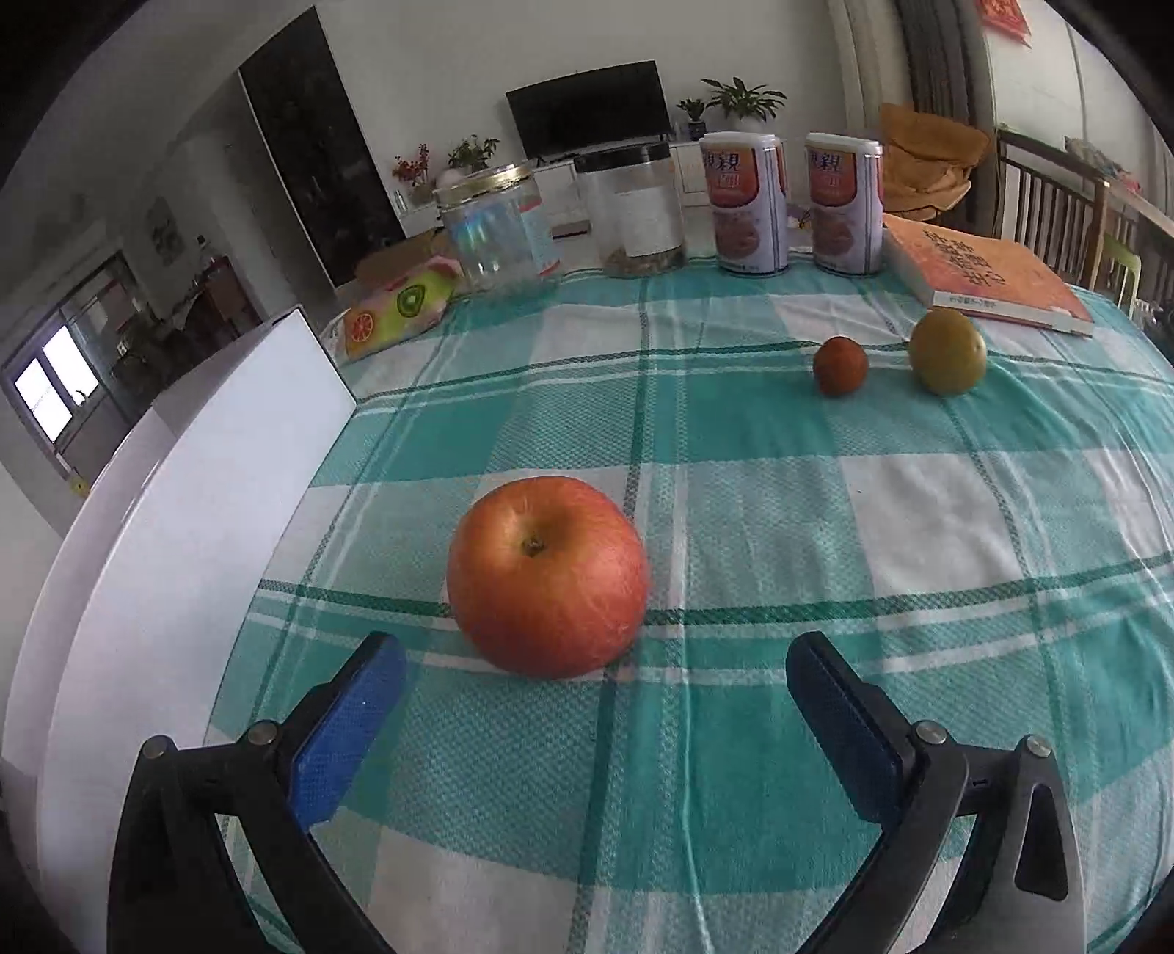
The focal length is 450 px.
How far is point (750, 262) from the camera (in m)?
0.308
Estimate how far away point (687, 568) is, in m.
0.168
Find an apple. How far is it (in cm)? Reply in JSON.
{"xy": [547, 573], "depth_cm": 12.1}
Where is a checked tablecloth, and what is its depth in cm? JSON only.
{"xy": [807, 514], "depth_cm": 17.0}
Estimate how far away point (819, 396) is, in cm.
21.2
